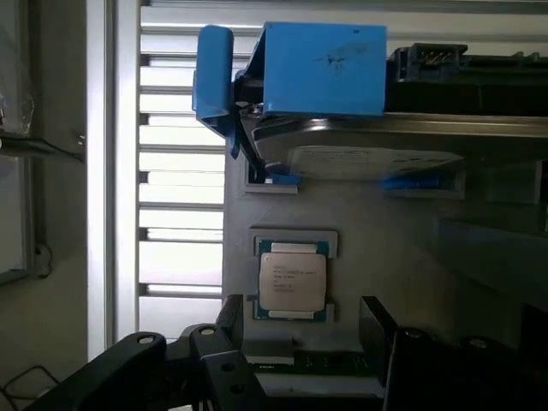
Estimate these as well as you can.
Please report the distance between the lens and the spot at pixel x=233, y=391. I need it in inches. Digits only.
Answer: 2.9
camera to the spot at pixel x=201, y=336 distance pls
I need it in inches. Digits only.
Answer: 4.0
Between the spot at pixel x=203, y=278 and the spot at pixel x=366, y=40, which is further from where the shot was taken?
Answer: spot at pixel x=203, y=278
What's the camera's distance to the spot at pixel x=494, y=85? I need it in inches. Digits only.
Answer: 3.0
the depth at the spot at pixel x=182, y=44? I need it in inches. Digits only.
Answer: 9.1
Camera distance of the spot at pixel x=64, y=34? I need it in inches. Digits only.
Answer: 40.6
